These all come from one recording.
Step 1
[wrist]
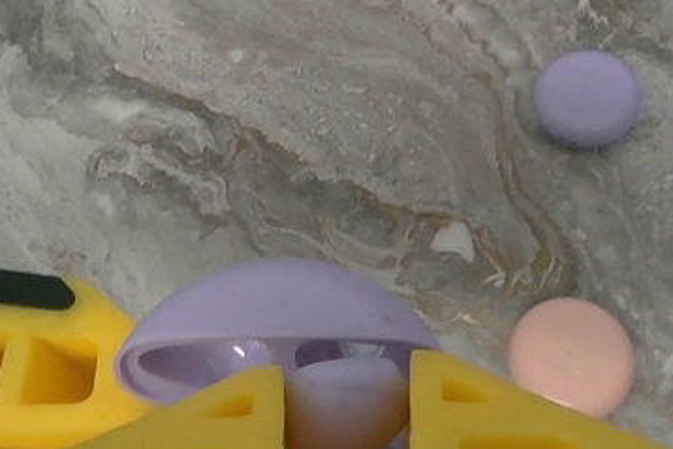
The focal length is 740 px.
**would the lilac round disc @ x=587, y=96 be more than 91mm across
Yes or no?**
no

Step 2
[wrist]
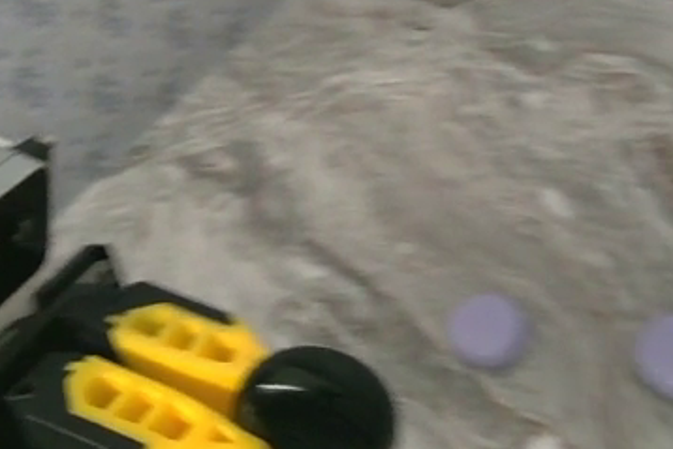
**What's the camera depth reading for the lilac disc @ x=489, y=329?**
463mm

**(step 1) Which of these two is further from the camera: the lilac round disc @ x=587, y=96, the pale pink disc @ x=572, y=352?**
the lilac round disc

